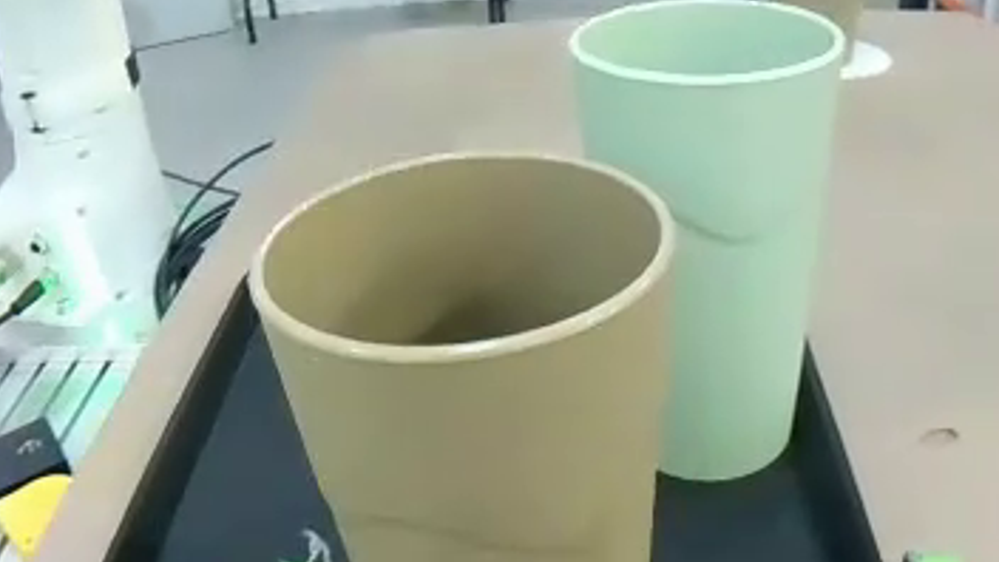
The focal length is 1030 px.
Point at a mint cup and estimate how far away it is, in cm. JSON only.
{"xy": [708, 95], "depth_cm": 28.2}
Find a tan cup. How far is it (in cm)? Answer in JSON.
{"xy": [461, 310], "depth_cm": 25.1}
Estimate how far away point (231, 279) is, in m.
0.52
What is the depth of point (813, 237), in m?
0.33
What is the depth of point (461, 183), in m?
0.24
